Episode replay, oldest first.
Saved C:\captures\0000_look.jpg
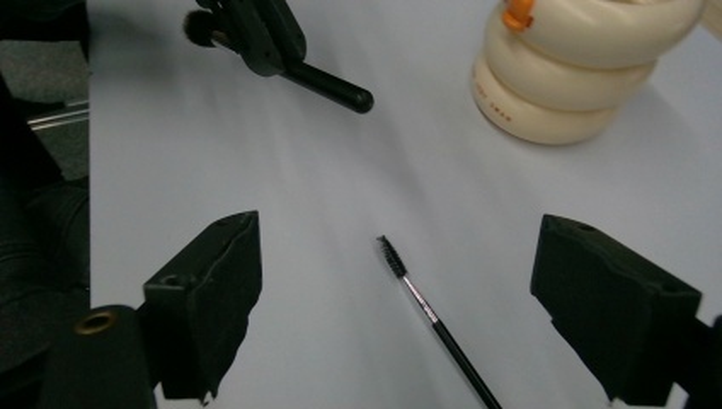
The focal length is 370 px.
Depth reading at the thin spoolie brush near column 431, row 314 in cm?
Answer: 20.2
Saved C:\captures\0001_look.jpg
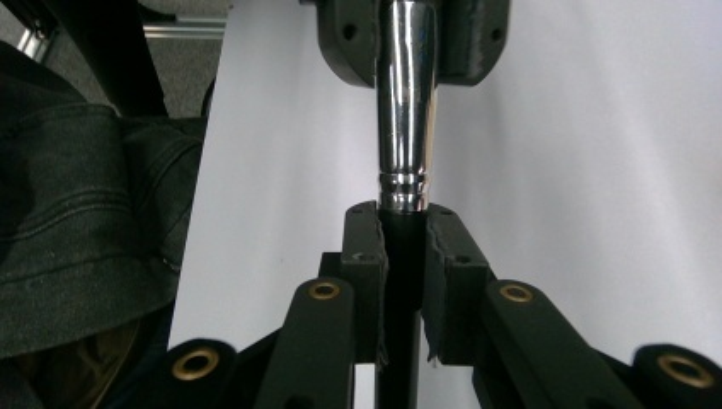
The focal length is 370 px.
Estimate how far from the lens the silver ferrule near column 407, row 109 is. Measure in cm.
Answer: 8.0
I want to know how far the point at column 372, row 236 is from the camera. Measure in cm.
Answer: 8.1
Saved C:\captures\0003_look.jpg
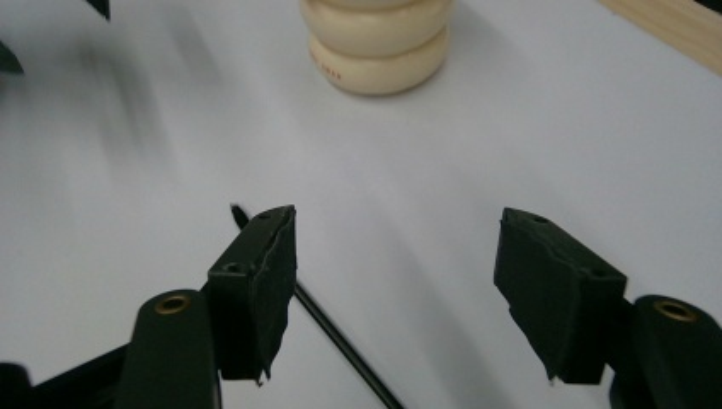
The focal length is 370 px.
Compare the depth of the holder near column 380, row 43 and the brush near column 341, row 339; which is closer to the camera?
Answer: brush
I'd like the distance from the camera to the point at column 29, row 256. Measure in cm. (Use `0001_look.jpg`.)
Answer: 20.1
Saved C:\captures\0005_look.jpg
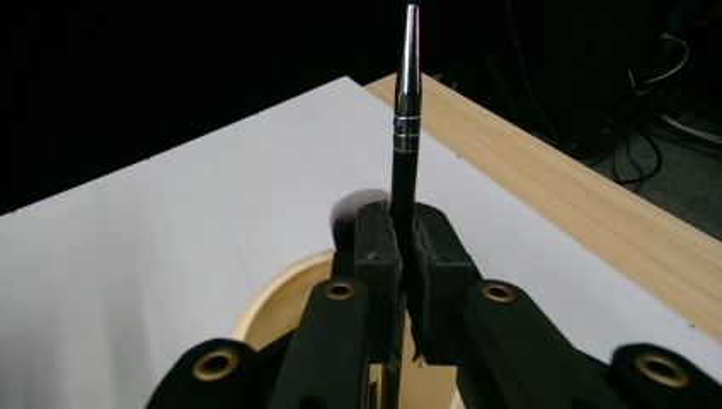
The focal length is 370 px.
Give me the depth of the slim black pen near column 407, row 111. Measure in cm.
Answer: 9.0
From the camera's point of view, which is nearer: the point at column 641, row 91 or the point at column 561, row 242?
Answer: point at column 561, row 242
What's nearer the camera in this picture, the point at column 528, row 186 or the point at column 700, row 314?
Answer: point at column 700, row 314
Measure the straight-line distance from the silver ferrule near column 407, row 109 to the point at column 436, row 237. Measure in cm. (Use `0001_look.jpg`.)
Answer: 2.8
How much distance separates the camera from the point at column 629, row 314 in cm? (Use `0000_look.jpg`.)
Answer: 6.8
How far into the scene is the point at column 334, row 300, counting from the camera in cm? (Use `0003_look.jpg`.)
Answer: 19.9
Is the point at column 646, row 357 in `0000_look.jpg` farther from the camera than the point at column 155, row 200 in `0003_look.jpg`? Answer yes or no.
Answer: no
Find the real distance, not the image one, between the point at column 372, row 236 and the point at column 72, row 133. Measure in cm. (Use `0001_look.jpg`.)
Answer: 24.1
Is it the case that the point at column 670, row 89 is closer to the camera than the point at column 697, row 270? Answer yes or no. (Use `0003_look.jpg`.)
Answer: no
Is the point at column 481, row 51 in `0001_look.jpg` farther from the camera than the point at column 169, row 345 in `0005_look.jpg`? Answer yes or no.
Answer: no
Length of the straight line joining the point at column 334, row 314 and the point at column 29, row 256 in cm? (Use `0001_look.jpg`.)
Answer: 22.6
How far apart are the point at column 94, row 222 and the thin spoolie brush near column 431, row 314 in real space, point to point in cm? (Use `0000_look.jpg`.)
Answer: 21.5
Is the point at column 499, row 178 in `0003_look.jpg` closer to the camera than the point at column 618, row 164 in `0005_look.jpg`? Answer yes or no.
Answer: yes
